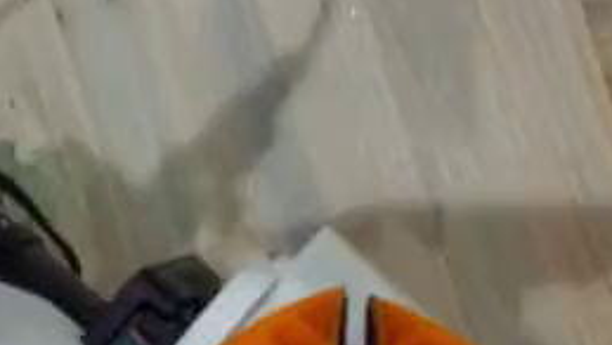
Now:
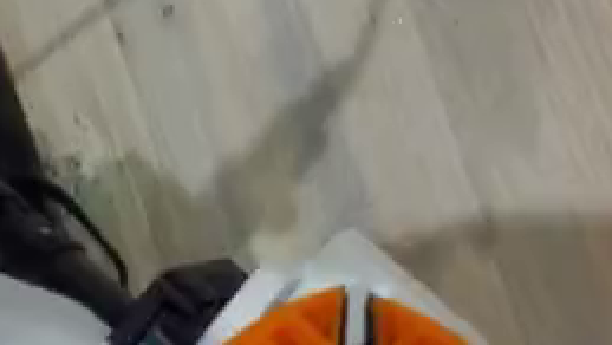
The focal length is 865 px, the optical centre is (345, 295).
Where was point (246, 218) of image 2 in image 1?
[193, 209]
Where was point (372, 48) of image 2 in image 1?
[323, 39]
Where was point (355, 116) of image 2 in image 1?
[305, 108]
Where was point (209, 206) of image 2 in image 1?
[153, 196]
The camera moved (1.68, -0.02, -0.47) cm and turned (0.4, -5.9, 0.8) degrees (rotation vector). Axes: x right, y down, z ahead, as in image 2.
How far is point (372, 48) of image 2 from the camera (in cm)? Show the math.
Match in image 1: (323, 39)
Lens distortion: small
Without the rotation = (323, 39) rotated by (-0.4, 5.9, -0.8) degrees = (409, 45)
Disparity in x = 409 - 372 = 37 px
Pixels from centre = 409 - 345 = 64 px
Depth = (focal length * move right - pixels from centre * move ahead) / disparity = (865 * 1.68 - 64 * (-0.47)) / 37 = (1453.2 - (-30.08)) / 37 = 1483.28 / 37 = 40.1 cm
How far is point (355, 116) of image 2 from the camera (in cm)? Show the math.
Match in image 1: (305, 108)
Lens distortion: small
Without the rotation = (305, 108) rotated by (-0.4, 5.9, -0.8) degrees = (392, 114)
Disparity in x = 392 - 355 = 37 px
Pixels from centre = 392 - 345 = 47 px
Depth = (focal length * move right - pixels from centre * move ahead) / disparity = (865 * 1.68 - 47 * (-0.47)) / 37 = (1453.2 - (-22.09)) / 37 = 1475.29 / 37 = 39.9 cm
